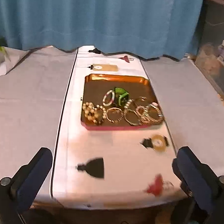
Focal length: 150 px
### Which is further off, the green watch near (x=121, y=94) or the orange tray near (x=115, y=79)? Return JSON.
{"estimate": "orange tray"}

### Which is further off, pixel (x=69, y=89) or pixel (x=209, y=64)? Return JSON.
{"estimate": "pixel (x=209, y=64)"}

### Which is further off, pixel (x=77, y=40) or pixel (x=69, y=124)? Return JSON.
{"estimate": "pixel (x=77, y=40)"}

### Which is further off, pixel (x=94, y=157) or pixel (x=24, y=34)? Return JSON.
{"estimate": "pixel (x=24, y=34)"}

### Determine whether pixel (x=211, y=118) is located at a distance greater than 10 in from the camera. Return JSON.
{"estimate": true}

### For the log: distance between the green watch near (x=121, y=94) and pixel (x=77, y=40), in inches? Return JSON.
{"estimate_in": 16.4}

